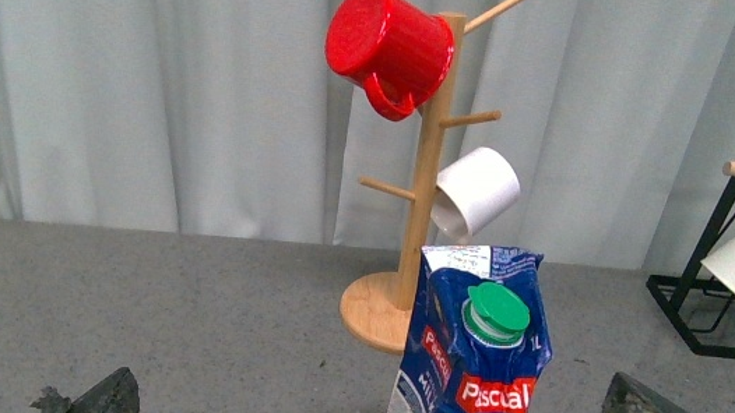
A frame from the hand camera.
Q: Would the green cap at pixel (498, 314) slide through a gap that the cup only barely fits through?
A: yes
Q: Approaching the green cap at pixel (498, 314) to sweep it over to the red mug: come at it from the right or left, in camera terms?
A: right
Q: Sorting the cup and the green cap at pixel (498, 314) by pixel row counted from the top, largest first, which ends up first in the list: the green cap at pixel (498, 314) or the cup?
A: the green cap
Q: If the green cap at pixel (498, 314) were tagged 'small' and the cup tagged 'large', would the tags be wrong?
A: no
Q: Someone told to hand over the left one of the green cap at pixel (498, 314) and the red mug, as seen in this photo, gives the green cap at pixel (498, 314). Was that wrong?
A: yes
